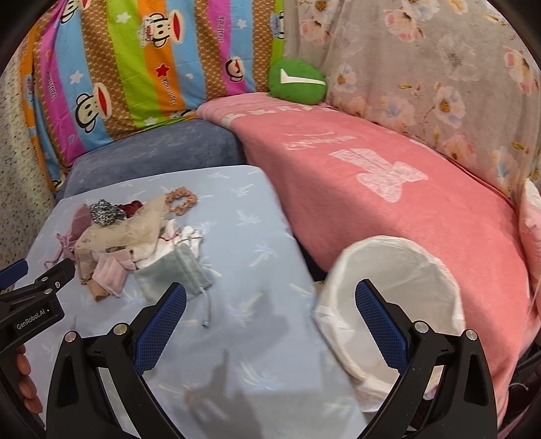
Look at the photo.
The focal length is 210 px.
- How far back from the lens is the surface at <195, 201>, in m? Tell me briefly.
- The camera is separated from the surface at <195, 201> by 0.386 m.
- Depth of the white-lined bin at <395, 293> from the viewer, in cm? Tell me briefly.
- The white-lined bin at <395, 293> sits 36.0 cm from the camera.
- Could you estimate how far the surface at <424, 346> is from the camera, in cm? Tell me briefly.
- Looking through the camera, the surface at <424, 346> is about 5.3 cm away.
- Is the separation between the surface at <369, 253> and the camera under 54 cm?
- Yep
